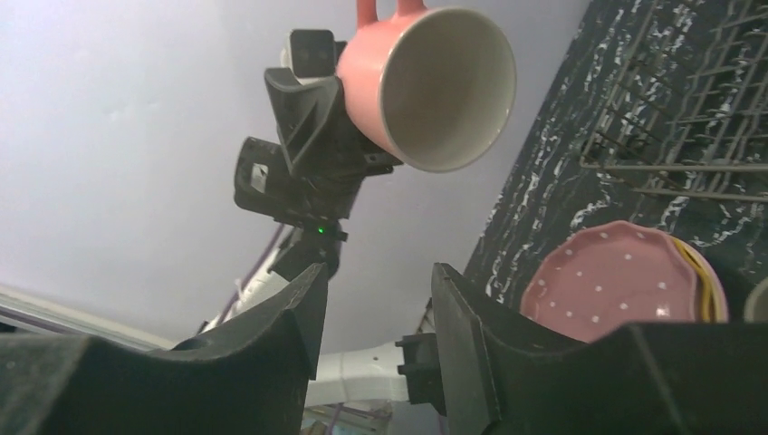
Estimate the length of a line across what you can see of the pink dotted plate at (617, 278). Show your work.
True size ≈ 18.2 cm
Edges: (522, 297), (689, 264)
Apparent size = √((689 − 522)² + (297 − 264)²) = 170 px
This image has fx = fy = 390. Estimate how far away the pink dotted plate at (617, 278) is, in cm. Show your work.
Depth = focal length × true size ÷ apparent size = 390 × 18.2 ÷ 170 = 41.8 cm
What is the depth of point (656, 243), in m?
0.36
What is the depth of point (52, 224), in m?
0.70
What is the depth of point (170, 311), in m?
0.76
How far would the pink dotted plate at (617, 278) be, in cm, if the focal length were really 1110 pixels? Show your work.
Depth = focal length × true size ÷ apparent size = 1110 × 18.2 ÷ 170 = 118.8 cm
